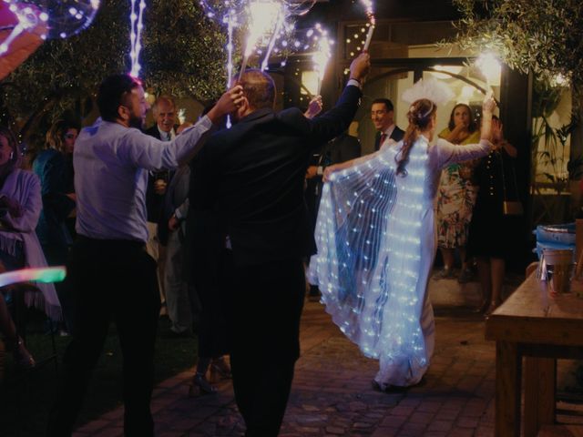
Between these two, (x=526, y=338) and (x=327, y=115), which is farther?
(x=327, y=115)

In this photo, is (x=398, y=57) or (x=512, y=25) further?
(x=398, y=57)

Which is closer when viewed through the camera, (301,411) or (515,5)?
(301,411)

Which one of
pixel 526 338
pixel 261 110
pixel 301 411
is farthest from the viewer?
pixel 301 411

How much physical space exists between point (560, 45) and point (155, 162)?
4330 millimetres

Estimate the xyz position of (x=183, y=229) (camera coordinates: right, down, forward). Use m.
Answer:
(-0.96, 0.10, 8.79)

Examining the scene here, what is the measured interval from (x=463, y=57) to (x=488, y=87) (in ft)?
22.5

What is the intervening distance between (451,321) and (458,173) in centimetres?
247

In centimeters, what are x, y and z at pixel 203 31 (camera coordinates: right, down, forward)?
(-99, -211, 1114)

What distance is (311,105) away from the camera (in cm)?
629

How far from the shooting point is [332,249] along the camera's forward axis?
8.35 m

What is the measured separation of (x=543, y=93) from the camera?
13.4 metres

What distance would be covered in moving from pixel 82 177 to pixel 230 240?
955 mm

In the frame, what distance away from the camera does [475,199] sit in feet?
36.7

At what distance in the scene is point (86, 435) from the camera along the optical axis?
6027mm

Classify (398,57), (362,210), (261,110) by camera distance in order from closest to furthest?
1. (261,110)
2. (362,210)
3. (398,57)

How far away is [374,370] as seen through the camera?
26.3 ft

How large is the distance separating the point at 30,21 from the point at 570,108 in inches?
319

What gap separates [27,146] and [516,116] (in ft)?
21.1

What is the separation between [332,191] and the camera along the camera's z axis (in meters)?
8.59

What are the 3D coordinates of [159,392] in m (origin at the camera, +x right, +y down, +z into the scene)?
(-0.95, 1.27, 7.18)

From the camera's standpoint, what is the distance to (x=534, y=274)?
5172 mm

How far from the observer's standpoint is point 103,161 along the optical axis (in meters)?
5.29
